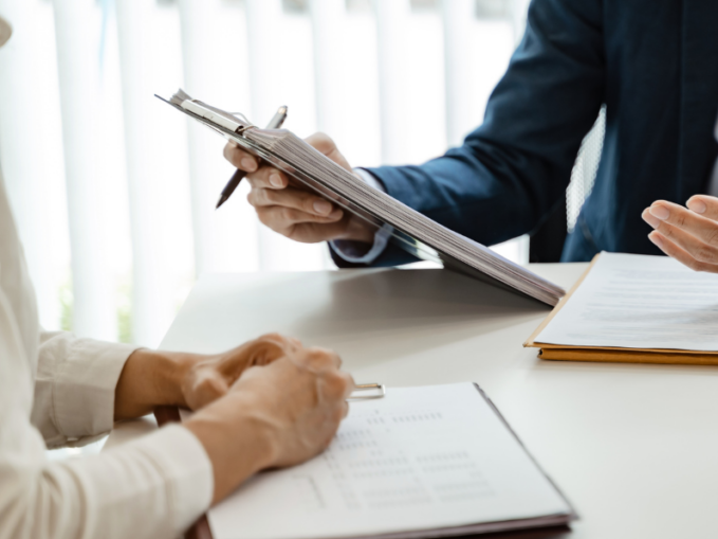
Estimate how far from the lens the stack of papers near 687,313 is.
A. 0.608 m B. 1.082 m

B. 1.082 m

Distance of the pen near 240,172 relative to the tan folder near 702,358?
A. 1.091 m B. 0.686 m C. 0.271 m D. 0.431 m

D. 0.431 m

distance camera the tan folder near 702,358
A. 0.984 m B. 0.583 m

A. 0.984 m

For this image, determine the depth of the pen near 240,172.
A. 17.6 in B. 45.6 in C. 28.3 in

B. 45.6 in

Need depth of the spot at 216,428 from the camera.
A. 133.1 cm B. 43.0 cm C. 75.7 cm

C. 75.7 cm

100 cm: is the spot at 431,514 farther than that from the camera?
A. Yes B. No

B. No

